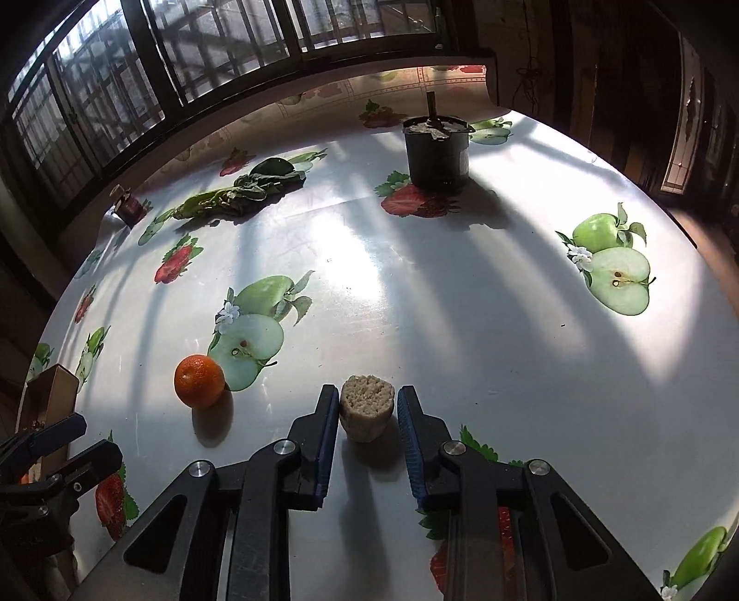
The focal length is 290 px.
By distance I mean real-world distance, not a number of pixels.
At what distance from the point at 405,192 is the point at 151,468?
0.982 feet

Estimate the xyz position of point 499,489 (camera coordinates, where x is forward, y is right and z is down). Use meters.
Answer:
(0.061, 0.037, 0.046)

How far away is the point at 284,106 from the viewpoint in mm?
374

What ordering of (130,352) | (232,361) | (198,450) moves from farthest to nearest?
(130,352) > (232,361) > (198,450)

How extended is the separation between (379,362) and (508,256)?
112 millimetres

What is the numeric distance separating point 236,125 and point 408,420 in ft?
1.826

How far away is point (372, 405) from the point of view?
0.109 m

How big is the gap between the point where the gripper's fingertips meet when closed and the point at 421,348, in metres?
0.040

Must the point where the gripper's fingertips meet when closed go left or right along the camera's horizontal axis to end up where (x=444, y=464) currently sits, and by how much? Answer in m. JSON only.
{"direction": "right", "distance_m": 0.021}

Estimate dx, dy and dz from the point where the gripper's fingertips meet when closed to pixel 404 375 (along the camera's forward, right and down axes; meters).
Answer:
(0.011, 0.019, -0.008)

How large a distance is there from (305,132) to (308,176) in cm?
18.5

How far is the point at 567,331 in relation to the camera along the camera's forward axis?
13.1 centimetres

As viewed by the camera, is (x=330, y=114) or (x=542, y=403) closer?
(x=542, y=403)

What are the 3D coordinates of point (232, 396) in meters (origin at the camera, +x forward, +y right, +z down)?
(0.152, -0.079, 0.046)

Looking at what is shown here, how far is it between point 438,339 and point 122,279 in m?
0.411

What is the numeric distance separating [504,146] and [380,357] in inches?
11.35

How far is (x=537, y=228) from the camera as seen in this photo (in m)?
0.180

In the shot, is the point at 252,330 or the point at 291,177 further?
the point at 291,177

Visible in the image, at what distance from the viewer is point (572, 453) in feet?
0.313

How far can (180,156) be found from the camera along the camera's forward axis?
429mm

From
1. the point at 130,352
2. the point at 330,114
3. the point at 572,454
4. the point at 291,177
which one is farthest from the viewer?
the point at 330,114

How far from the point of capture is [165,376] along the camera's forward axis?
0.171 metres

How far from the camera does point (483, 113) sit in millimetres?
327

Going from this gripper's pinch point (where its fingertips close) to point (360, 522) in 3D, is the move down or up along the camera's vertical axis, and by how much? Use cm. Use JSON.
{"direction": "down", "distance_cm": 5.3}

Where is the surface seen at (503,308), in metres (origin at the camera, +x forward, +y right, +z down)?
(0.149, 0.080, -0.006)

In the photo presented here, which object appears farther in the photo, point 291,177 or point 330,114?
point 330,114

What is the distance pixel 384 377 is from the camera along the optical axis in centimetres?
14.2
